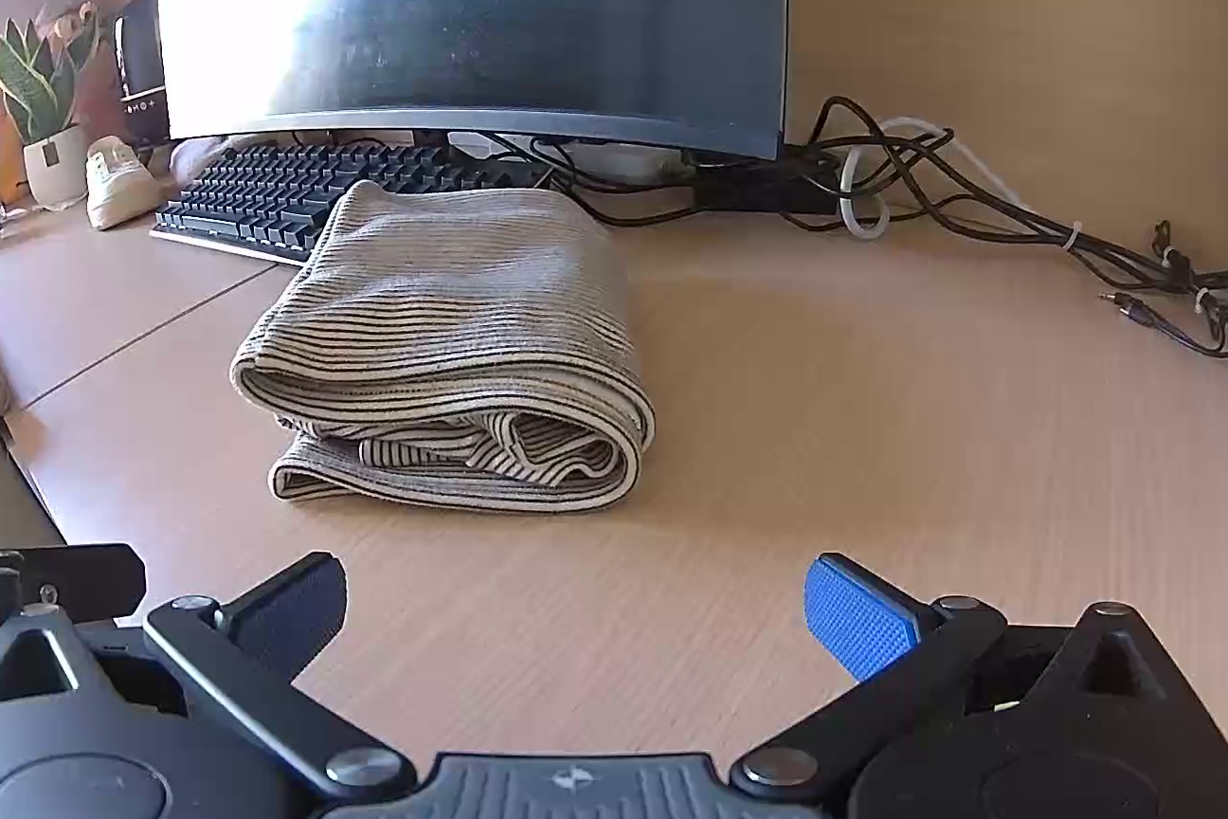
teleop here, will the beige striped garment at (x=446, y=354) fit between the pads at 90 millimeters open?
Nope.
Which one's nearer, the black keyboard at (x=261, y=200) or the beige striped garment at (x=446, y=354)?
The beige striped garment.
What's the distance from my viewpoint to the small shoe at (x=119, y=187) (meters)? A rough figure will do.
0.70 meters.
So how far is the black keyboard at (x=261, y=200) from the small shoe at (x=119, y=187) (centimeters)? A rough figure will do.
34 centimeters.
